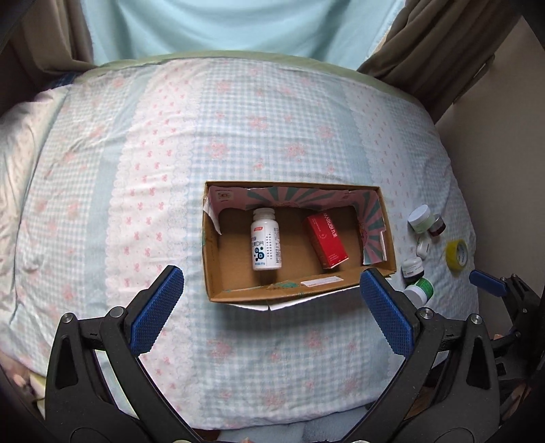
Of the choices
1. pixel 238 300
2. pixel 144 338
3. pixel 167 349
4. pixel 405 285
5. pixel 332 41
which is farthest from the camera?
pixel 332 41

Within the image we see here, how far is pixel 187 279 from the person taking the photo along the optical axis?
1.114 ft

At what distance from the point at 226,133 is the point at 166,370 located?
0.513 meters

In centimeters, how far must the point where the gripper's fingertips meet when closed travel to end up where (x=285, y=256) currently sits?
26.3

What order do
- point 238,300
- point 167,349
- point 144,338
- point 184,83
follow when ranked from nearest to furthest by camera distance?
1. point 144,338
2. point 238,300
3. point 167,349
4. point 184,83

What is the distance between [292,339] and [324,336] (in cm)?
6.7

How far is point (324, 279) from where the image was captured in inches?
13.17

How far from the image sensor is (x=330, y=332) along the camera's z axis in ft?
1.162

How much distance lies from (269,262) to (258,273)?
4.9 centimetres

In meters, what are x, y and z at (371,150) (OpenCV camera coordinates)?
(0.269, -0.158, 0.515)

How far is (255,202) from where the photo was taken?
1.214 ft

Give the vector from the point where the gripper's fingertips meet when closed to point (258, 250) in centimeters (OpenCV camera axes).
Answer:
(-2.3, 3.4, 21.0)

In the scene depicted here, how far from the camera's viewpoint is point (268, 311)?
348 mm

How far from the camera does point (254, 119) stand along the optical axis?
46.9 cm

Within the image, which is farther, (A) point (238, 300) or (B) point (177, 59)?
(B) point (177, 59)

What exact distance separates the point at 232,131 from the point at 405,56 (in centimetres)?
74.2

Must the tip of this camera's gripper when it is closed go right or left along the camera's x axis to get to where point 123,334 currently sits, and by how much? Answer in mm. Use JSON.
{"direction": "left", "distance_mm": 57}

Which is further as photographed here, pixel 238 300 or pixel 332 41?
pixel 332 41

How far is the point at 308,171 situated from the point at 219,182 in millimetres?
219

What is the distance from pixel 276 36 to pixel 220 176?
72.7 centimetres

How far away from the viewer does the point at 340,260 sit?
0.364 metres

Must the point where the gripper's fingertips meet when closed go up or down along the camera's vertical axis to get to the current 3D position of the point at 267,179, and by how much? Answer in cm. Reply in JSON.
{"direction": "up", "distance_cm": 9.5}

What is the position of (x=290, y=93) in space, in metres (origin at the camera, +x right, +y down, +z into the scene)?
(0.048, -0.315, 0.517)

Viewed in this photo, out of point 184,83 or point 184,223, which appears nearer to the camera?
point 184,223

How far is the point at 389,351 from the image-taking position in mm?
351

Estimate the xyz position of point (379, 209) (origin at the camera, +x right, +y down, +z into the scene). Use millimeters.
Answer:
(202, 1, 360)

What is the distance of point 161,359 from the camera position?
27.4 centimetres
